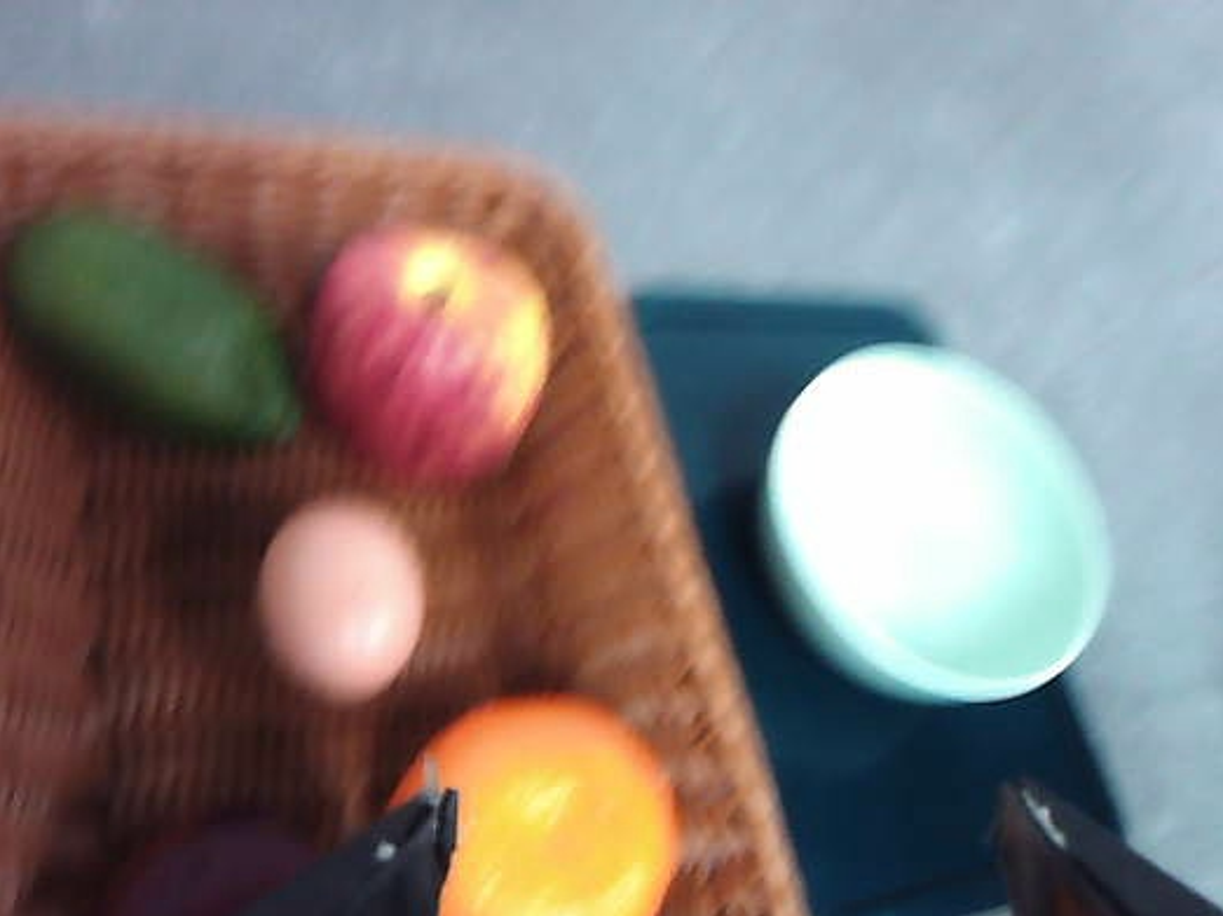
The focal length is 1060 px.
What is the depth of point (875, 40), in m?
0.594
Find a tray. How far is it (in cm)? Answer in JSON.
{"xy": [127, 713], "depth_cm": 29.5}
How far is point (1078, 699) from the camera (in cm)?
46.3
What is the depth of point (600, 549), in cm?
34.5
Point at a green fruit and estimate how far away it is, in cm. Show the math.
Position in the image: (153, 329)
Edge pixels: (116, 403), (198, 258)
Size in the image = √((198 − 116)² + (403 − 258)²) = 167 px
True size ≈ 4.6 cm
Depth = focal length × true size / size in the image = 1060 × 4.6 / 167 = 29.2 cm
